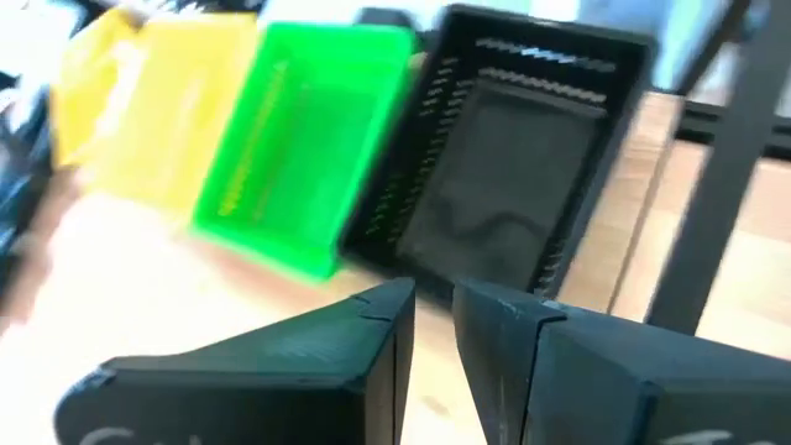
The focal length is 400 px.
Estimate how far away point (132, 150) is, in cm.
31.5
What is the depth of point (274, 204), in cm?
31.7
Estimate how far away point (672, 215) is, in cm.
25.3
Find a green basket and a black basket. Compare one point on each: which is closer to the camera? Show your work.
Green basket: at (319, 98), depth ~ 31.5 cm
Black basket: at (566, 69), depth ~ 22.4 cm
Depths: 22.4 < 31.5
Closer: black basket
